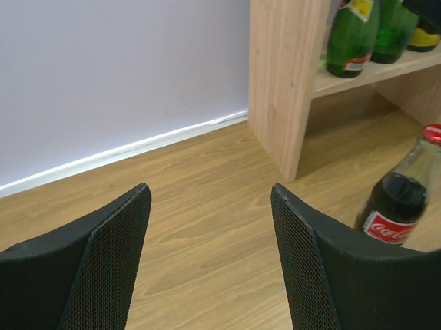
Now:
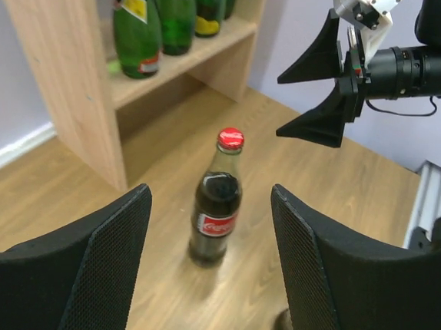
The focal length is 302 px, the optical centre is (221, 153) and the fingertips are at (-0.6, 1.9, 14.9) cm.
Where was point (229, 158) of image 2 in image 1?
[428, 157]
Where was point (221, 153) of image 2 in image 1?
[421, 148]
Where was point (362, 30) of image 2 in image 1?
out of view
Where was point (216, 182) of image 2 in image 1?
[401, 182]
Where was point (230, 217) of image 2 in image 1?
[407, 225]
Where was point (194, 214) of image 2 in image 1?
[365, 211]
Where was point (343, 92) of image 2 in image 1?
out of view
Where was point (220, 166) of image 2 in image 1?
[411, 168]
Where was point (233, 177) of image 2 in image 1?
[421, 185]
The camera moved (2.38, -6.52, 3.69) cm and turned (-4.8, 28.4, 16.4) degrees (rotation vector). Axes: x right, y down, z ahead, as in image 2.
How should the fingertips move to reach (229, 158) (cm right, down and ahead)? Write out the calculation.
Same point in image 1: (428, 157)
Lens distortion: small
Corrected for the turn = (428, 157) rotated by (4.8, -28.4, -16.4) degrees = (246, 103)
Shift in y = 103 - 158 = -55 px
Pixels from centre = 103 - 153 = -50 px
Depth = (focal length * move down - pixels from centre * move ahead) / shift = (302 * (-6.52) - (-50) * 3.69) / (-55) = (-1969.04 - (-184.5)) / (-55) = -1784.54 / (-55) = 32.4 cm
Right of the camera = (x - centre x) * depth / focal length = (229 - 221) * 32.4 / 302 = 0.9 cm
Down from the camera = (y - centre y) * depth / focal length = (158 - 153) * 32.4 / 302 = 0.5 cm
From the fingertips = (right, down, depth) - fingertips = (0.9, 0.5, 32.4) - (-0.6, 1.9, 14.9) = (1.5, -1.4, 17.5) cm
Between the fingers? no
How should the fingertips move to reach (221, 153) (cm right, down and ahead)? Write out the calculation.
Same point in image 1: (421, 148)
Lens distortion: small
Corrected for the turn = (421, 148) rotated by (4.8, -28.4, -16.4) degrees = (240, 97)
Shift in y = 97 - 153 = -56 px
Pixels from centre = 97 - 153 = -56 px
Depth = (focal length * move down - pixels from centre * move ahead) / shift = (302 * (-6.52) - (-56) * 3.69) / (-56) = (-1969.04 - (-206.64)) / (-56) = -1762.4 / (-56) = 31.5 cm
Right of the camera = (x - centre x) * depth / focal length = (221 - 221) * 31.5 / 302 = 0.0 cm
Down from the camera = (y - centre y) * depth / focal length = (153 - 153) * 31.5 / 302 = 0.0 cm
From the fingertips = (right, down, depth) - fingertips = (0.0, 0.0, 31.5) - (-0.6, 1.9, 14.9) = (0.6, -1.9, 16.6) cm
Between the fingers? no
